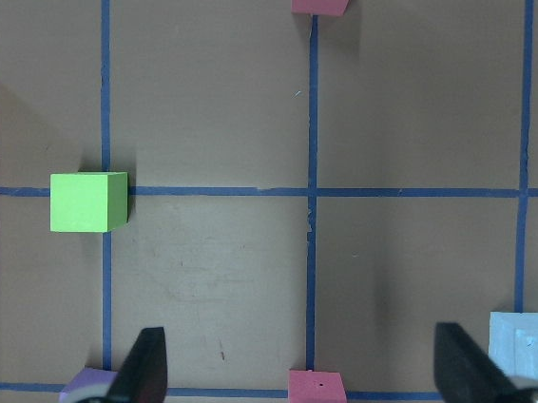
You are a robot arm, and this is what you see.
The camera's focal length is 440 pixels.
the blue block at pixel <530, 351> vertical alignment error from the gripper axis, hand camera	15 cm down
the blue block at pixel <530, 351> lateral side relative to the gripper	Right
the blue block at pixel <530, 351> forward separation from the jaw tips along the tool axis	27 cm
